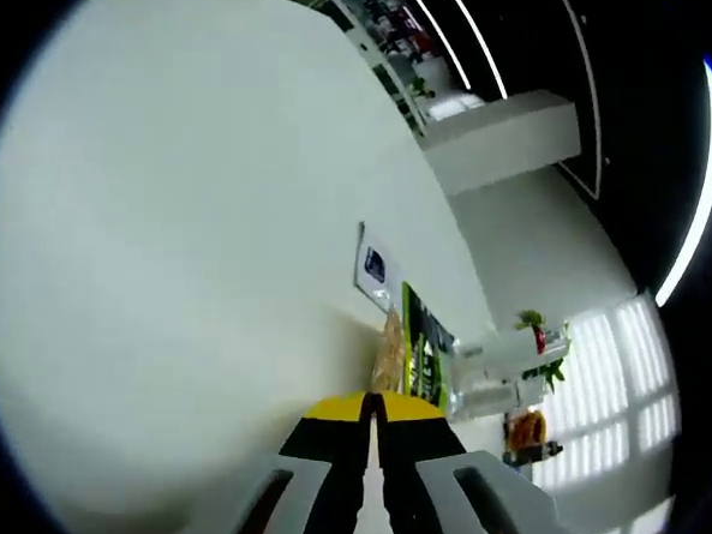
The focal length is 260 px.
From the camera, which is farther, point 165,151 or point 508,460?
point 508,460

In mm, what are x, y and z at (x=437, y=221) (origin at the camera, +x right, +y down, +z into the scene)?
(182, -103, 545)

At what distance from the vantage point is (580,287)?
6.275 ft

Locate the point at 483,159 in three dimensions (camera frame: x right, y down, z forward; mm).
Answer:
(1356, -1184, 2331)

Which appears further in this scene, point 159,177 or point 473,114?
point 473,114

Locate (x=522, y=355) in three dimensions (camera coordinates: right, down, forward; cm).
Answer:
(21.7, 11.5, 26.6)

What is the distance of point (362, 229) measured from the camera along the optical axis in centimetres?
19.5

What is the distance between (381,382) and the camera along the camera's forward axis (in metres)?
0.120

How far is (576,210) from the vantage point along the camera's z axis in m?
2.332

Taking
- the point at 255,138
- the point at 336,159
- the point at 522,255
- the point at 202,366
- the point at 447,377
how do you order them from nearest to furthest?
the point at 202,366
the point at 255,138
the point at 336,159
the point at 447,377
the point at 522,255

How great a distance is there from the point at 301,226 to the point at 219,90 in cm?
9.4

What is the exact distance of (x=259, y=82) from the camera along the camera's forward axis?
13.1 centimetres

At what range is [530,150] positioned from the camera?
211.9cm

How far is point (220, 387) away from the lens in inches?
2.65

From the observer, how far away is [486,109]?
222.8 centimetres

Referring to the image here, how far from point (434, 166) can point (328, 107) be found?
2603 millimetres

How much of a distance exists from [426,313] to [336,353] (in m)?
0.157

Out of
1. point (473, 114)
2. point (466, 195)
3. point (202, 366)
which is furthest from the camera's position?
point (466, 195)

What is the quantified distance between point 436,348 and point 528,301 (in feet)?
8.695

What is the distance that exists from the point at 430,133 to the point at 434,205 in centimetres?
240.8

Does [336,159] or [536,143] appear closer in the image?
[336,159]

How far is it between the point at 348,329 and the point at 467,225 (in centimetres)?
351.4

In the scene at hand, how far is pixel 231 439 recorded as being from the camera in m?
0.061
